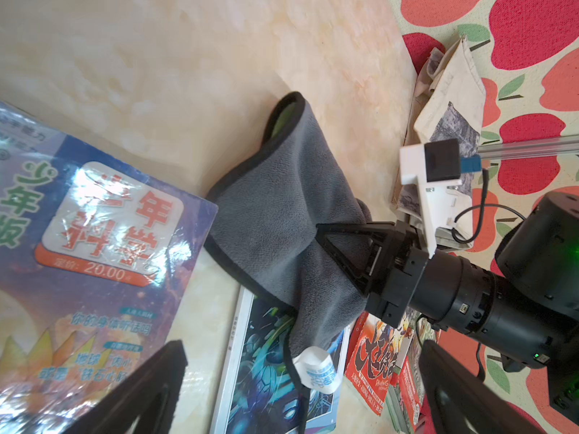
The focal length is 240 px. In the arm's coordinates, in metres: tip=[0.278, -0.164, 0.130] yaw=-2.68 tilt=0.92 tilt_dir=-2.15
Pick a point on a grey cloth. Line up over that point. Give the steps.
Grey cloth: at (286, 190)
Where the gripper would land: (179, 283)
Error right in the picture ≈ 0.076 m
Error up in the picture ≈ 0.063 m
Picture right, in the arm's axes = (cos(yaw), sin(yaw)) = (cos(-2.68), sin(-2.68)) = (-0.895, -0.445)
Picture up, in the arm's axes = (-sin(yaw), cos(yaw)) = (0.445, -0.895)
Move = error right · picture right + error up · picture up = 0.076 · (-0.895, -0.445) + 0.063 · (0.445, -0.895) = (-0.040, -0.090) m
New position = tip + move = (0.278, -0.164) + (-0.040, -0.090) = (0.238, -0.254) m
Length of the move = √((-0.040)² + (-0.090)²) = 0.098 m
Lined up to begin with (within 0.02 m)? 0.098 ≥ 0.02, so no
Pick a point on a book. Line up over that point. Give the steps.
Book: at (257, 403)
Where the gripper would land: (179, 283)
Error right in the picture ≈ 0.062 m
Error up in the picture ≈ -0.117 m
Picture right, in the arm's axes = (cos(yaw), sin(yaw)) = (cos(-2.68), sin(-2.68)) = (-0.895, -0.445)
Picture up, in the arm's axes = (-sin(yaw), cos(yaw)) = (0.445, -0.895)
Move = error right · picture right + error up · picture up = 0.062 · (-0.895, -0.445) + (-0.117) · (0.445, -0.895) = (-0.108, 0.077) m
New position = tip + move = (0.278, -0.164) + (-0.108, 0.077) = (0.170, -0.087) m
Length of the move = √((-0.108)² + 0.077²) = 0.133 m
Lined up to begin with (within 0.02 m)? 0.133 ≥ 0.02, so no
